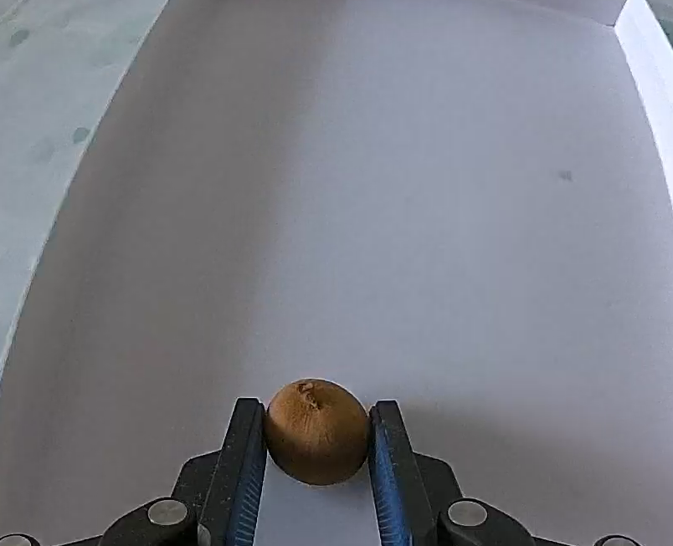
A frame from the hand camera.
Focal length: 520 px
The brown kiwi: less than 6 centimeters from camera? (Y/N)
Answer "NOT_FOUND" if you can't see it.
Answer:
N
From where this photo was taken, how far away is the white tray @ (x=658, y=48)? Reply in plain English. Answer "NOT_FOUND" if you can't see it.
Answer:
Its depth is about 17.7 centimeters.
